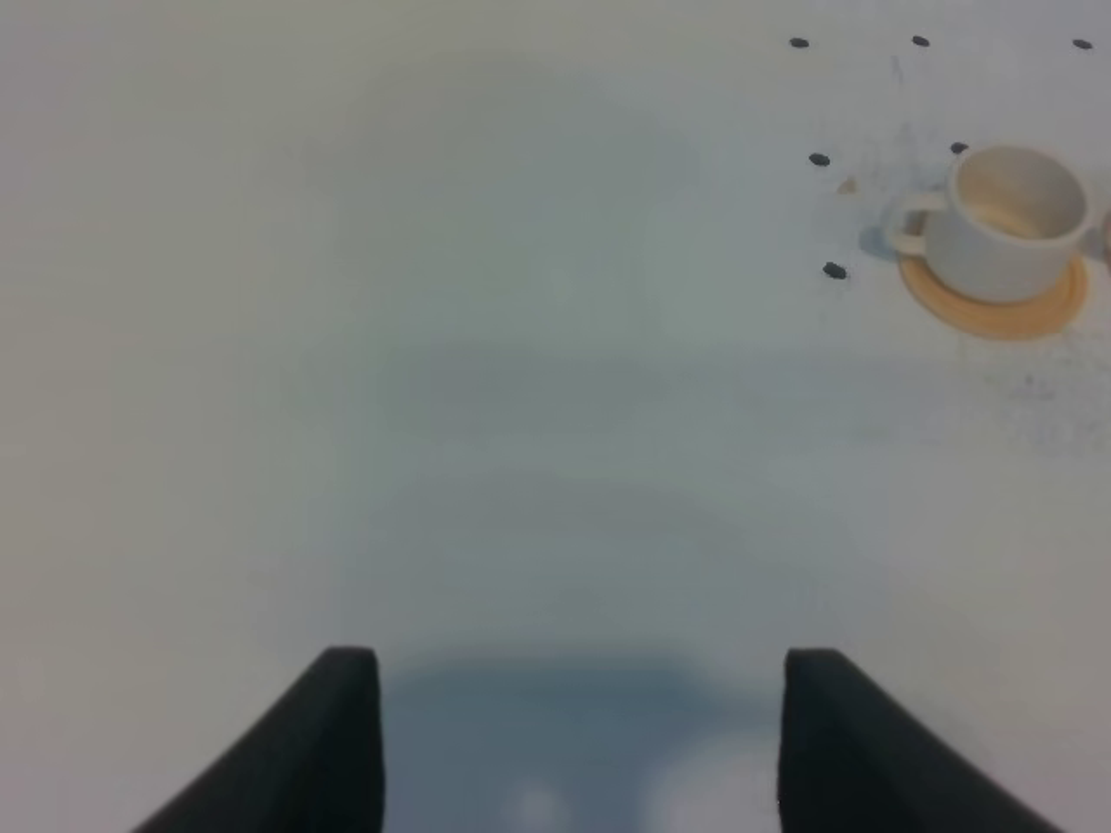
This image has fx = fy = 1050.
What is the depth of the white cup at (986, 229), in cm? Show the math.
Actual span ≈ 6.0 cm
Edge pixels: (949, 284), (1040, 152)
Apparent span = sqrt((1040 - 949)^2 + (284 - 152)^2) = 160 px
Distance from the camera = focal length * actual span / apparent span = 1050 * 6.0 / 160 = 39.4 cm
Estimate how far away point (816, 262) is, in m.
0.41
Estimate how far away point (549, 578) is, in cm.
32.5
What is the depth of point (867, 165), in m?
0.44
